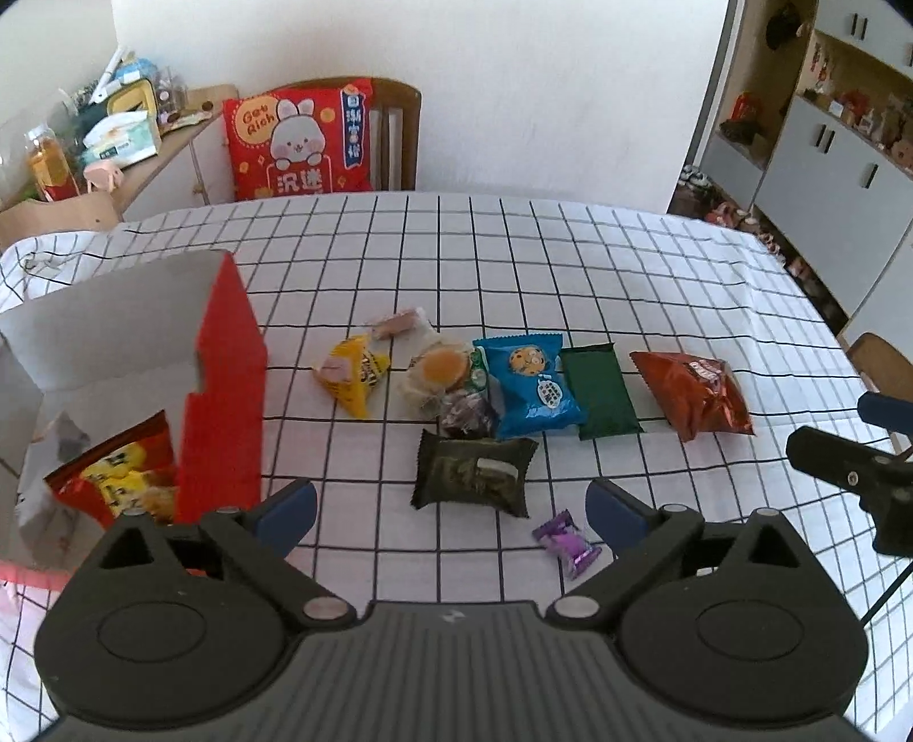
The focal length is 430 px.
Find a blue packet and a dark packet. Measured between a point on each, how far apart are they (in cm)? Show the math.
Blue packet: at (540, 403), depth: about 28.0 cm
Dark packet: at (480, 472), depth: about 24.5 cm
Difference in the image plane: about 5.7 cm
Depth difference = 28.0 - 24.5 = 3.5 cm
Distance = sqrt(difference in the image plane^2 + depth difference^2) = sqrt(5.7^2 + 3.5^2) = 6.7 cm
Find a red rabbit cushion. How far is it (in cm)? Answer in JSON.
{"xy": [293, 142], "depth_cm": 80.6}
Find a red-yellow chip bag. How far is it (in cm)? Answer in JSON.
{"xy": [699, 395], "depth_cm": 27.2}
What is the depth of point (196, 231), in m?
0.44
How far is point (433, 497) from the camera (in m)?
0.26
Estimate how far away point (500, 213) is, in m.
0.47
